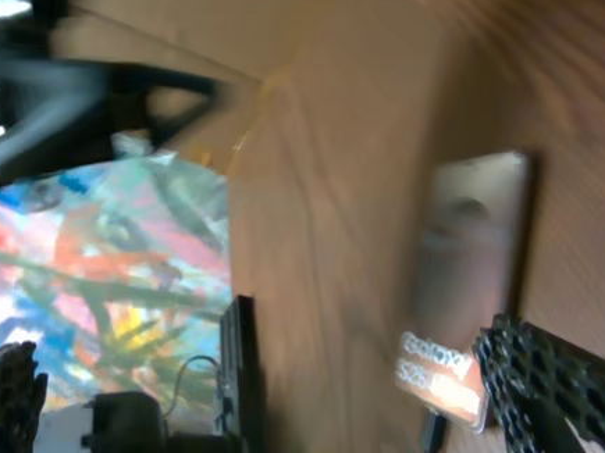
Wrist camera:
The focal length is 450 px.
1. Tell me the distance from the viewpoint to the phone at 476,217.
That's 28.8 centimeters.
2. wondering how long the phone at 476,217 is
Around 16.1 centimeters, longest side.
